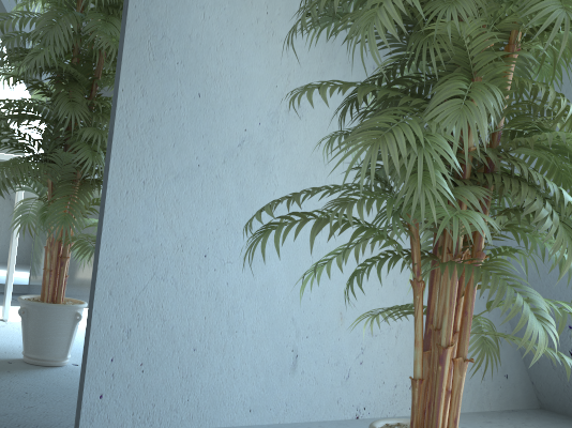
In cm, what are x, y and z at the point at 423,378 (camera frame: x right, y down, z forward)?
(33, 39, 229)

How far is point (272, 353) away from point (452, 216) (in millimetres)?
1342

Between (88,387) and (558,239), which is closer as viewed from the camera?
(558,239)

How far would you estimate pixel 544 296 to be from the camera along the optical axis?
12.5 feet

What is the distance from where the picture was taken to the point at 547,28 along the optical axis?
2397mm

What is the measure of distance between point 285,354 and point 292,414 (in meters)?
0.22

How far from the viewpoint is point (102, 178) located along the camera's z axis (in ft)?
9.36

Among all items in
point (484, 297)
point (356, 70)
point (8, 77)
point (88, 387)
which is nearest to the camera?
point (8, 77)

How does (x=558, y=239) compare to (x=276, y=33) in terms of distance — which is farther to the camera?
(x=276, y=33)

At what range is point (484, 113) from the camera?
195 cm

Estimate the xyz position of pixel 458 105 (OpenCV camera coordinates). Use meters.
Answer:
(0.35, -0.22, 1.96)

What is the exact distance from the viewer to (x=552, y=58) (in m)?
2.48

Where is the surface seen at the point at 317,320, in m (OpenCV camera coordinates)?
(0.11, 0.38, 3.41)

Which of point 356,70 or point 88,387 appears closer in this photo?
point 88,387

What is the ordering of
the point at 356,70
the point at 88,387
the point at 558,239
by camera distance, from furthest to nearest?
the point at 356,70
the point at 88,387
the point at 558,239

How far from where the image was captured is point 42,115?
2718 millimetres

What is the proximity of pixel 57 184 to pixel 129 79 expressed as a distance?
389 millimetres

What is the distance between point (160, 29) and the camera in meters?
2.92

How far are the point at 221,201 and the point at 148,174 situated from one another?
29 cm

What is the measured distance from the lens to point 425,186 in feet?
6.09

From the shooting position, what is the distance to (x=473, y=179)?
2.16 m

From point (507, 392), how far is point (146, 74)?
2.17m

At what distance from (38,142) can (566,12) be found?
1538 mm
